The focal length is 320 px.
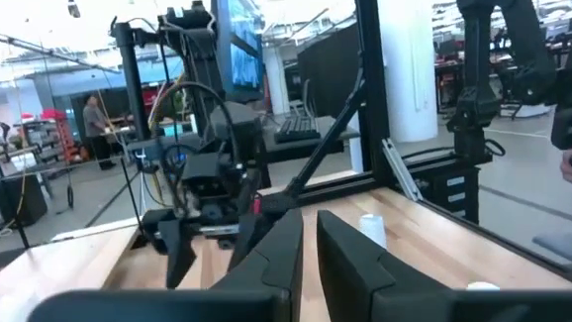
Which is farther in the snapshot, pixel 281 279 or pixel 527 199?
pixel 527 199

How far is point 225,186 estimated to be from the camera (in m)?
0.35

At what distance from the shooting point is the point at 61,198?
12.652ft

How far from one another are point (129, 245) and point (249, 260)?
1.792 feet

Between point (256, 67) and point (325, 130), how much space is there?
448 millimetres

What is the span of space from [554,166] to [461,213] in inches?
115.19

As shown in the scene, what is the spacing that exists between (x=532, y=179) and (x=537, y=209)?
25.05 inches

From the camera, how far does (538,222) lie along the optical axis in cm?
204.4

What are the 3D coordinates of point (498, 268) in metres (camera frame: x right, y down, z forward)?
(0.258, 0.131, 0.388)

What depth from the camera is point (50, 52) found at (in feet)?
12.48

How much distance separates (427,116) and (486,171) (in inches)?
45.63

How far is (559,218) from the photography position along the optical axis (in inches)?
81.00

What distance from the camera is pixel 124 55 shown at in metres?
1.09

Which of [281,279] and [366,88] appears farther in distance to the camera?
[366,88]

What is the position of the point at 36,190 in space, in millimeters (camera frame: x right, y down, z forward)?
(-2723, 323, 3405)

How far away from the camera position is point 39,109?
3.81 meters

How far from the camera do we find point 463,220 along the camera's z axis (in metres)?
0.52

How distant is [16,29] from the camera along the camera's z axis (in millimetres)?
3693

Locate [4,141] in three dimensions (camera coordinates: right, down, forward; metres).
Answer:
(-3.096, -0.218, 3.439)

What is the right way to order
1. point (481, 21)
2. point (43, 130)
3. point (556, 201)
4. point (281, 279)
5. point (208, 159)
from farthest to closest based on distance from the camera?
point (43, 130), point (556, 201), point (481, 21), point (208, 159), point (281, 279)

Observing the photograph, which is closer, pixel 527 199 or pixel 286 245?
pixel 286 245

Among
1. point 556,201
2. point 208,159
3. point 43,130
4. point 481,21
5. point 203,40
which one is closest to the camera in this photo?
point 208,159

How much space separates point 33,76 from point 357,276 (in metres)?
4.96
